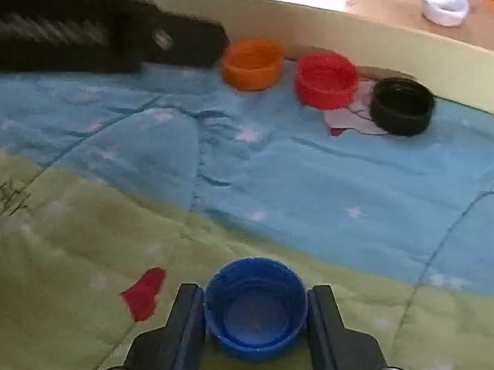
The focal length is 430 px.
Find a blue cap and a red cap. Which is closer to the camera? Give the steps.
Blue cap: pixel (257, 307), depth ≈ 12.4 cm
Red cap: pixel (326, 81), depth ≈ 19.8 cm
Comparison: 12.4 < 19.8
Closer: blue cap
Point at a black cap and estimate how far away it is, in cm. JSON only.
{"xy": [404, 107], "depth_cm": 18.6}
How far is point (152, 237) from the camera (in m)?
0.153
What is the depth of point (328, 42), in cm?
20.4
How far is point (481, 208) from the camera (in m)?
0.154
